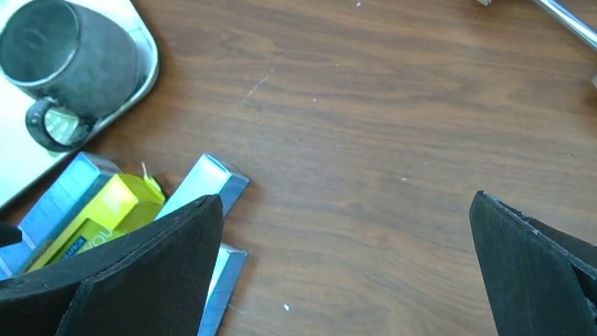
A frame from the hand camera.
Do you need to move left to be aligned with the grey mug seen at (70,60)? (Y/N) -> Y
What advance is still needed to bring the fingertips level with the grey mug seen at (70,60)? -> About 19.0 centimetres, forward only.
